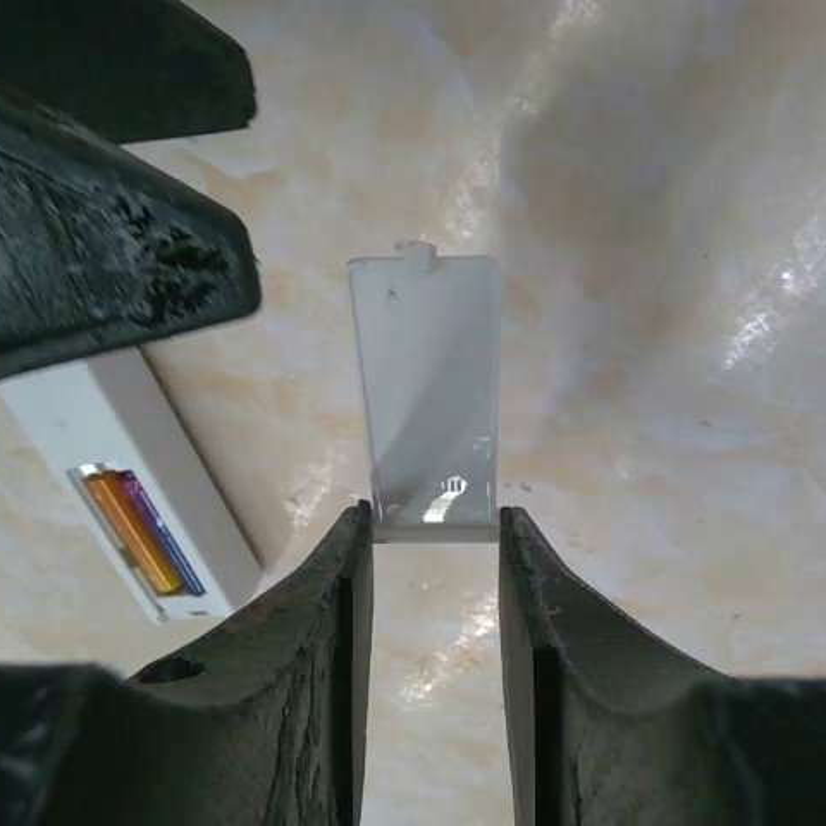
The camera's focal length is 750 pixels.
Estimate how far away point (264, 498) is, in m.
0.23
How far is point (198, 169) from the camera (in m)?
0.17
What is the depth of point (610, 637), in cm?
8.4
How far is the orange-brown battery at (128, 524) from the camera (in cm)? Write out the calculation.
Physical size: about 4.3 cm
Edges: (97, 474), (170, 593)
Apparent size = sqrt((170 - 97)^2 + (593 - 474)^2) = 140 px
Depth = focal length * physical size / apparent size = 750 * 4.3 / 140 = 23.0 cm
